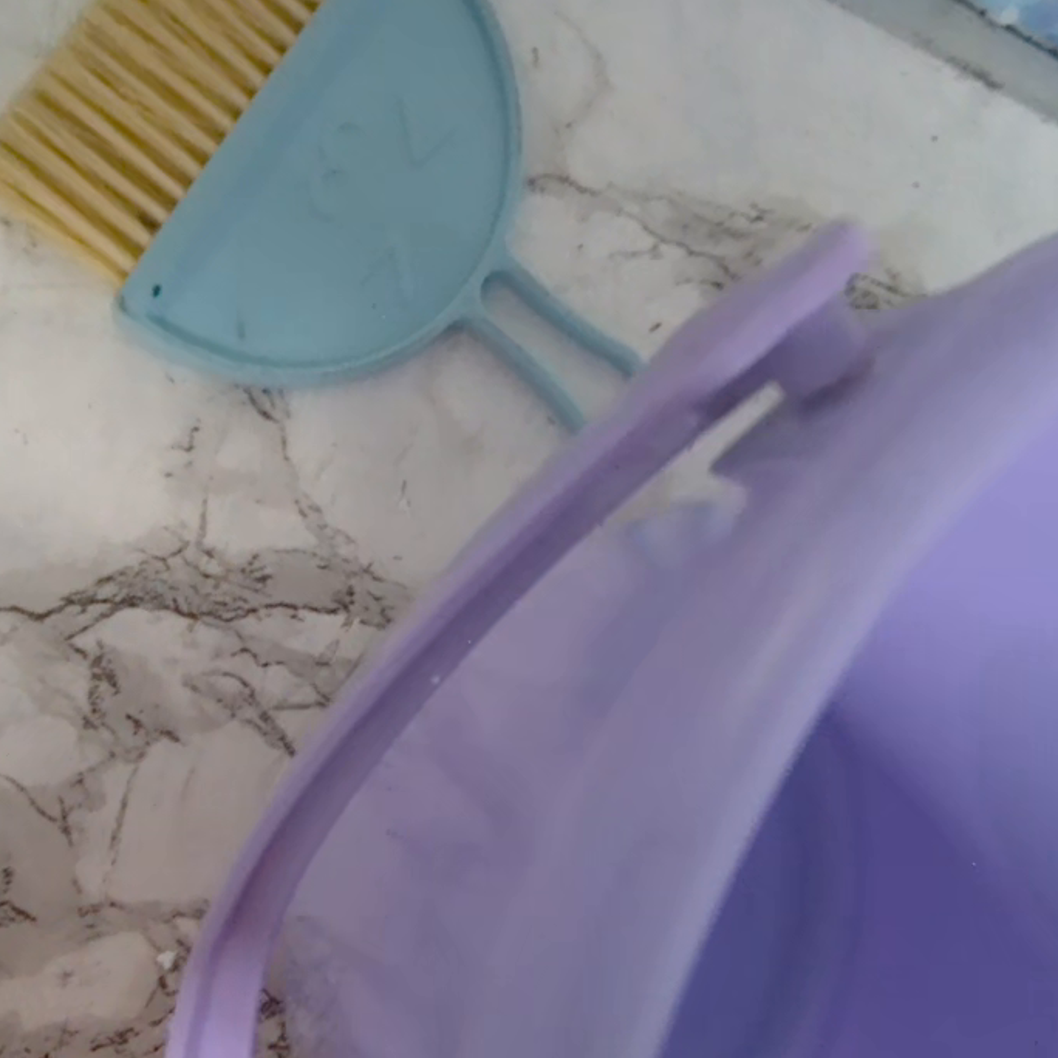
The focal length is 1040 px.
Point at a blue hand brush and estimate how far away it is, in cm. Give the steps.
Location: (254, 141)
Edges: (220, 375), (491, 11)
Size in the image = sqrt((491 - 220)^2 + (375 - 11)^2) = 454 px
Actual size ≈ 10.9 cm
Depth = focal length * actual size / size in the image = 1040 * 10.9 / 454 = 25.0 cm
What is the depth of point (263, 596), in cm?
24.2
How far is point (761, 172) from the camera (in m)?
0.285
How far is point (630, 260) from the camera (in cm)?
27.2
